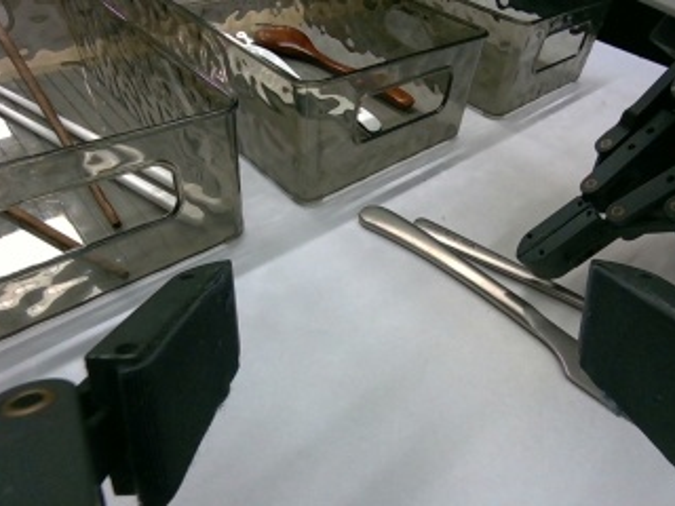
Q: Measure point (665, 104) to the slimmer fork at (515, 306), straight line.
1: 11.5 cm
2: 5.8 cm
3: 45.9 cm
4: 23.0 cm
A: 1
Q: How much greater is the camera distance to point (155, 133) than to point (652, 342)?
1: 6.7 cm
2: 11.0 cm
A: 2
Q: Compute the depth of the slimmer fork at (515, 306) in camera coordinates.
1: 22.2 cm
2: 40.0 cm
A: 1
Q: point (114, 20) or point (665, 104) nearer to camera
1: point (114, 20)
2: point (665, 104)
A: 2
